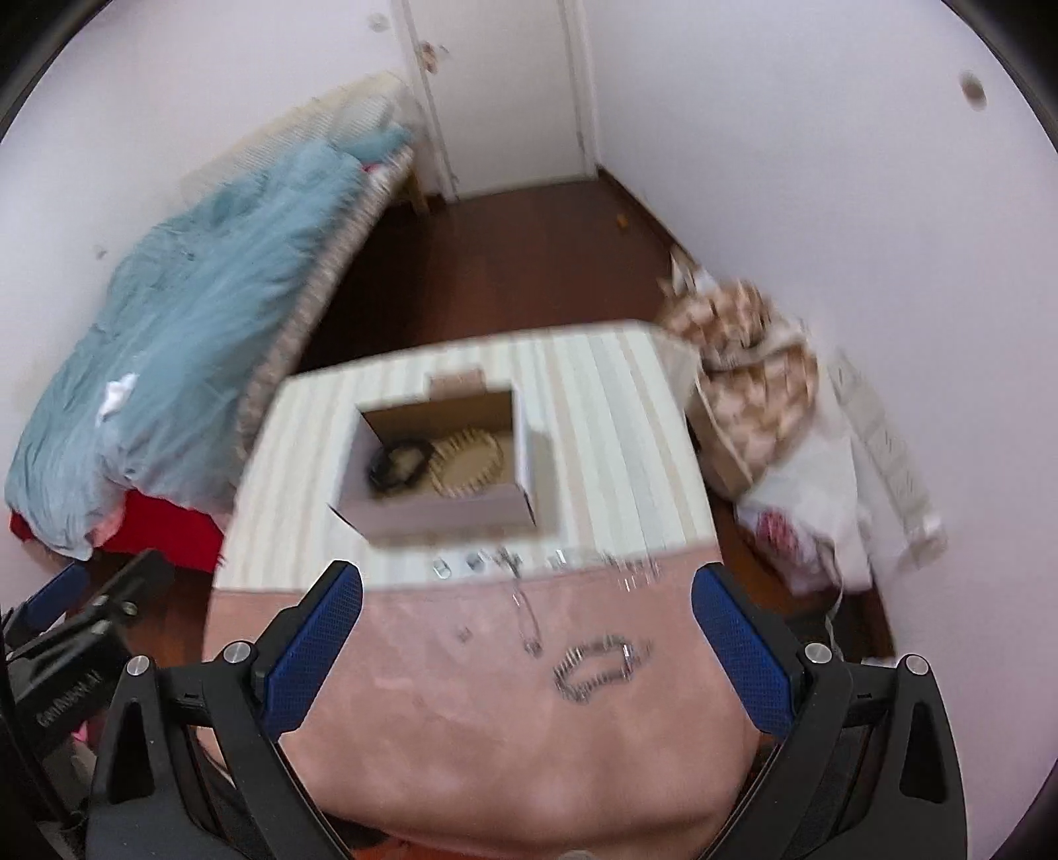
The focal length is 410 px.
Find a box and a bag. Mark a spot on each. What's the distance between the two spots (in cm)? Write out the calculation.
Box: pixel (416, 512), depth ≈ 35.2 cm
Bag: pixel (758, 380), depth ≈ 72.0 cm
Offset across the image ≈ 59.8 cm
Depth offset = 72.0 − 35.2 = 36.8 cm
Straight-line distance = √(offset across the image² + depth offset²) = √(59.8² + 36.8²) = 70.2 cm
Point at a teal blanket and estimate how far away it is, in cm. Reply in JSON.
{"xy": [200, 300], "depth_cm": 60.1}
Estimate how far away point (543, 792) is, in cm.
23.7
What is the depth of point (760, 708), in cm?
6.2
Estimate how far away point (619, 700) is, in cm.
27.7
